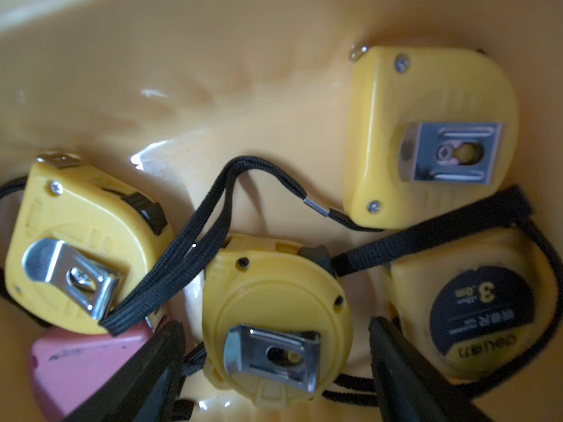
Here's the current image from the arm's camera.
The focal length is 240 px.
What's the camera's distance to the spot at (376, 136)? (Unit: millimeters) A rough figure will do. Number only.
81
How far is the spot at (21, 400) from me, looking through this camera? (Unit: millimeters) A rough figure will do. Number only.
99
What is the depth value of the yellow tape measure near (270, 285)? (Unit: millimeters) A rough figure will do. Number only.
84
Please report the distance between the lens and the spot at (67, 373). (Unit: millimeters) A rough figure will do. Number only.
99
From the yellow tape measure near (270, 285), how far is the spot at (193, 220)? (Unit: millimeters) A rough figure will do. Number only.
37
